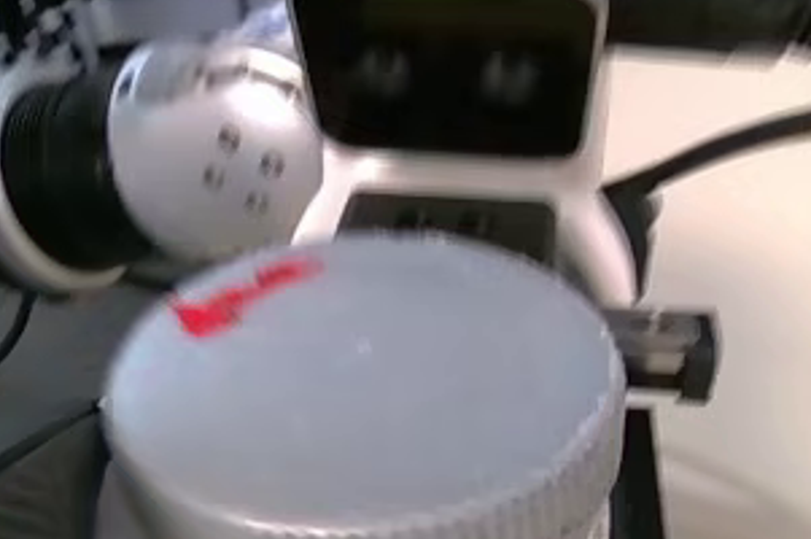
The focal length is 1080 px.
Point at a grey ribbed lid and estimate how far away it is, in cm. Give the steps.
Location: (357, 424)
Edge pixels: (120, 470), (623, 378)
Apparent span = √((623 - 120)² + (470 - 378)²) = 511 px
Real span ≈ 4.5 cm
Distance from the camera = focal length × real span / apparent span = 1080 × 4.5 / 511 = 9.5 cm
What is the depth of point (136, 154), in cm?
29.1
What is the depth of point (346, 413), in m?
0.09
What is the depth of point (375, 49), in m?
0.16
